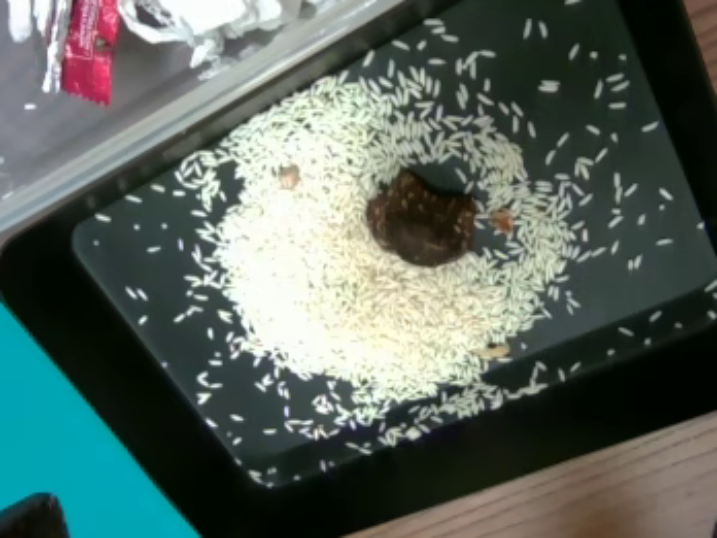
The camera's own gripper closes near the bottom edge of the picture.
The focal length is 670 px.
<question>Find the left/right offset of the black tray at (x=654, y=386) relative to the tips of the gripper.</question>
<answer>It comes to 114 mm to the right.</answer>
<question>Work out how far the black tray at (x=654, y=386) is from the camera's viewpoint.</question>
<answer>285 mm, roughly.</answer>
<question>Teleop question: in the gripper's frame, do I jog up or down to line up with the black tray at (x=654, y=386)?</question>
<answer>Go down.</answer>
